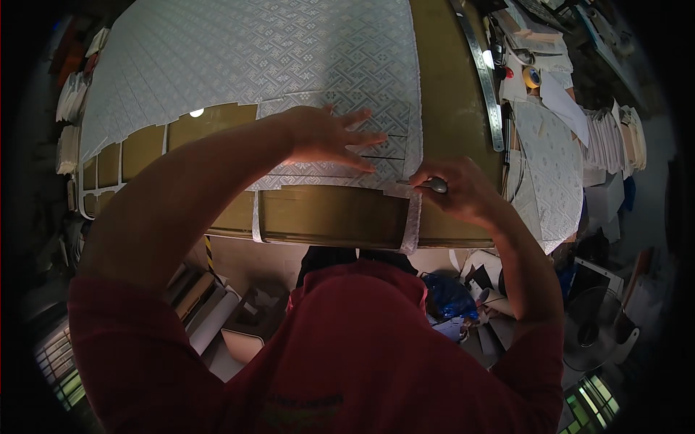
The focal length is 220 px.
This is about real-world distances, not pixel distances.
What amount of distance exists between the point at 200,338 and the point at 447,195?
1516 millimetres

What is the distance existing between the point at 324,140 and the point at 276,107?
0.159 metres

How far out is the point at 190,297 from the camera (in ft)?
3.925

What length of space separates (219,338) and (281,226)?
1286 millimetres

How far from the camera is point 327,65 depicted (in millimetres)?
343

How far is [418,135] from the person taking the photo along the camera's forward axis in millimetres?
349

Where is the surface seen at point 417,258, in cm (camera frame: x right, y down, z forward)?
(46.5, 29.8, 132.5)

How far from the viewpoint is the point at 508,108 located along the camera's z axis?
0.338 m

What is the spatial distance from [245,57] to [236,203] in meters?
0.314

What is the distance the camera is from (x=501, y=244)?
9.44 inches

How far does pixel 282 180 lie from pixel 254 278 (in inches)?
52.45

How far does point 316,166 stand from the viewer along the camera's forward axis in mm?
374

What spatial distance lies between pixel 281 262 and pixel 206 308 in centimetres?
67.9

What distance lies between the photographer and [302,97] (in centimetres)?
35.5

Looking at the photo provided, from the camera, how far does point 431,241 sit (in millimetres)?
382

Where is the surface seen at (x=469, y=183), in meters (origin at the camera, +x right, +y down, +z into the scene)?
(0.148, -0.034, 0.230)

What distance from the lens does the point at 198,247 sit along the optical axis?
144.9cm

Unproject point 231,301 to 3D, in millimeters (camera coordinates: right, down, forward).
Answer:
(-824, 662, 1389)

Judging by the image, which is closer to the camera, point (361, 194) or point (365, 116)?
point (365, 116)
